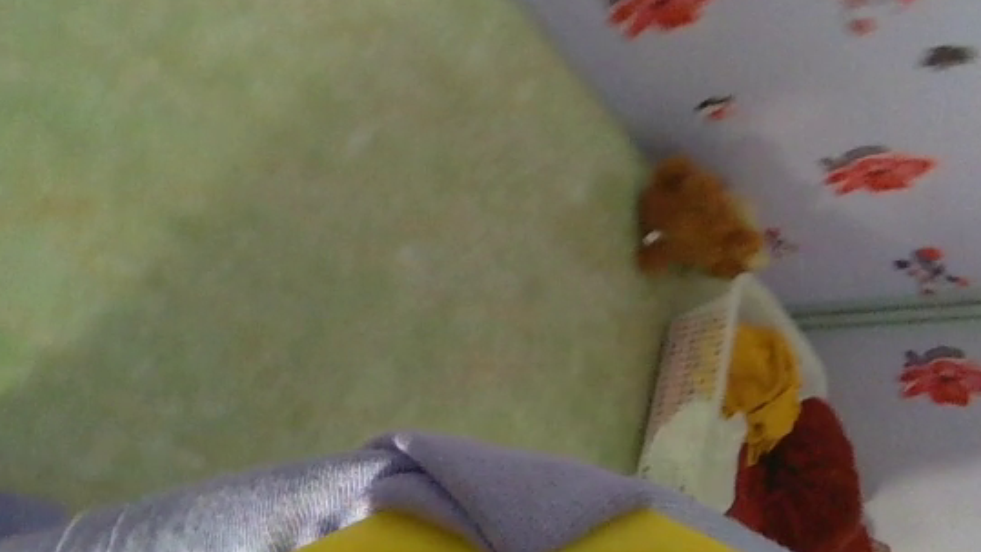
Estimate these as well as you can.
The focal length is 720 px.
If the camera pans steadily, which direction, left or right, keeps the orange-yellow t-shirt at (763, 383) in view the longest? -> Right.
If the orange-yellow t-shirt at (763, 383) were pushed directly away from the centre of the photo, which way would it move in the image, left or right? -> Right.
